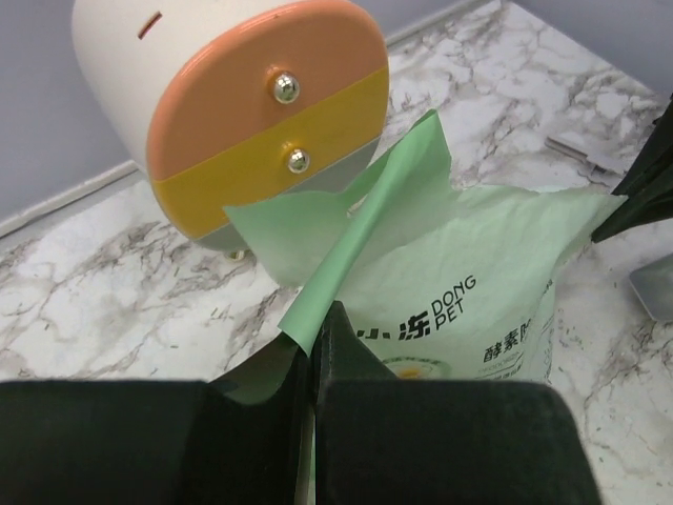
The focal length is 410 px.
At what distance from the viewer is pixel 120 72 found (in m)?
0.29

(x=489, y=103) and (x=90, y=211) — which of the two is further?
(x=489, y=103)

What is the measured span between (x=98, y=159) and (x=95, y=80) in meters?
0.21

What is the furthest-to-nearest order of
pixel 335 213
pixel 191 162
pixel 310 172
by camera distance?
pixel 310 172
pixel 191 162
pixel 335 213

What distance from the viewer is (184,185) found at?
312 mm

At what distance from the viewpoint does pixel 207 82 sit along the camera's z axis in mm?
262

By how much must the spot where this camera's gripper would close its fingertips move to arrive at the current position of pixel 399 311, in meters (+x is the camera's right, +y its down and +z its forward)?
(0.029, 0.002, 0.004)

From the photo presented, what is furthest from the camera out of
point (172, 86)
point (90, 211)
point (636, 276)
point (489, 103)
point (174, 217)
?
point (489, 103)

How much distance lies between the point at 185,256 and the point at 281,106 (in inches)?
9.19

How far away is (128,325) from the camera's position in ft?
1.41

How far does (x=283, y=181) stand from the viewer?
0.38 meters

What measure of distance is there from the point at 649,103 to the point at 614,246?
0.26 m

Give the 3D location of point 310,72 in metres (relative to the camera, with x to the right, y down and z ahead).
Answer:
(-0.022, -0.138, 0.306)

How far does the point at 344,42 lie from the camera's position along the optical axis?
0.31m

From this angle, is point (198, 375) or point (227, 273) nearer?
point (198, 375)

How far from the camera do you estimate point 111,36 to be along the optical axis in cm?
29.7

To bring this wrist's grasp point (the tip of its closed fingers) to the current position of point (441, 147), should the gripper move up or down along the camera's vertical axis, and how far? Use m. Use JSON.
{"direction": "up", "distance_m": 0.060}

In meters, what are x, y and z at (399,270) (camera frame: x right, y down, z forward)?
(0.022, 0.005, 0.152)

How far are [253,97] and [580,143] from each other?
0.46m

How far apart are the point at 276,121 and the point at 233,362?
0.776ft

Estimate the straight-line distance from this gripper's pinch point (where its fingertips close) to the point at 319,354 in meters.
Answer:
0.05

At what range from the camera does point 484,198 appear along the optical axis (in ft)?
0.54

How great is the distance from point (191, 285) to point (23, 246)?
8.41 inches

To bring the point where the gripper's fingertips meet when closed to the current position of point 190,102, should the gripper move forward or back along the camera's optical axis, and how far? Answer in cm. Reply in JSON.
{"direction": "forward", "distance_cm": 11.6}

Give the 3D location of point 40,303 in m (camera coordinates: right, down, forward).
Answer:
(-0.326, 0.049, 0.443)

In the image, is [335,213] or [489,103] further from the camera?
[489,103]

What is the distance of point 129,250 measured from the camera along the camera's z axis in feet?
1.55
